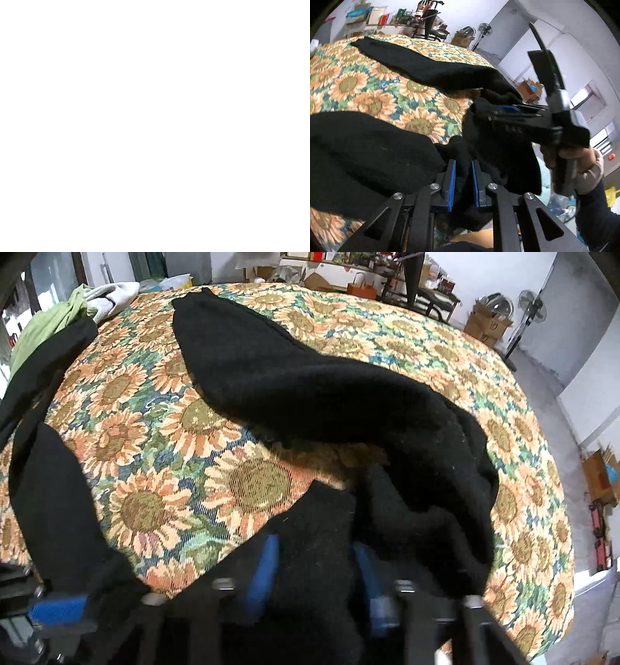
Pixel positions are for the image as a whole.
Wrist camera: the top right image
Q1. Can you estimate how far the spot at pixel (430,72) is from the spot at pixel (369,74)? Report lengths in meters. A rough figure will do. Format: JSON
A1. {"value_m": 0.11}

Q2. Roughly how far is the spot at pixel (461,159) from the spot at pixel (367,171) in the actual scene? Report lengths in meters. A rough figure will do. Format: JSON
A2. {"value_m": 0.09}

Q3. Depth estimate for the spot at pixel (369,74), please. Report lengths in meters. A rough figure will do. Format: JSON
A3. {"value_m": 0.13}

Q4. Where along the depth axis is the spot at pixel (471,121), counting from the camera? Report lengths in meters. A rough figure will do. Format: JSON
A4. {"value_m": 0.18}

